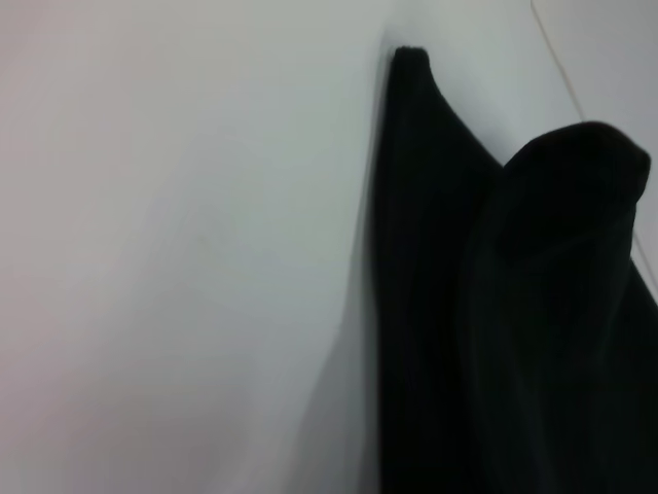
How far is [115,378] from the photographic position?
0.427ft

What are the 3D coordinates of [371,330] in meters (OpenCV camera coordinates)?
(0.016, 0.026, 0.204)

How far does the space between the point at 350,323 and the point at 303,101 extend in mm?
69

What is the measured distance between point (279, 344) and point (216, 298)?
0.025 meters

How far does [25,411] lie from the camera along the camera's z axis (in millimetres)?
115

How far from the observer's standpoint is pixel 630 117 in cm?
50.7

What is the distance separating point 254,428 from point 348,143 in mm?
95

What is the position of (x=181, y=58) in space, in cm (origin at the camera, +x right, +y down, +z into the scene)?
(-3.4, -4.6, 15.2)

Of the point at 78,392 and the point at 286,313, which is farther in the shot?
the point at 286,313

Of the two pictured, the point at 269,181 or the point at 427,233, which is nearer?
the point at 269,181

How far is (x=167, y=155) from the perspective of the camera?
146mm

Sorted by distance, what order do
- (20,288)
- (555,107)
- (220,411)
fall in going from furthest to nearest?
(555,107) → (220,411) → (20,288)

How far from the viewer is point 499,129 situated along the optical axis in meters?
0.301

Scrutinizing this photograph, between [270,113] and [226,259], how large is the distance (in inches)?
1.80

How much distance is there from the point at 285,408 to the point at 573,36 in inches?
13.53

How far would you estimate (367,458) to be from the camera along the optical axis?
195 millimetres

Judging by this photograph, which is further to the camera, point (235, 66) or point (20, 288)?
point (235, 66)

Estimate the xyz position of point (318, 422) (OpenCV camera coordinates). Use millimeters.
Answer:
(-1, 49, 178)

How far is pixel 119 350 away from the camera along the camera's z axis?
131 millimetres

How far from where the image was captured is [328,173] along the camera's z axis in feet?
0.636

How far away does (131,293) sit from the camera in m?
0.135

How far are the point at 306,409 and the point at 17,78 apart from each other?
0.356ft

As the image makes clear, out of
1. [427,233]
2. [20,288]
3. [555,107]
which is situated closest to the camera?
[20,288]
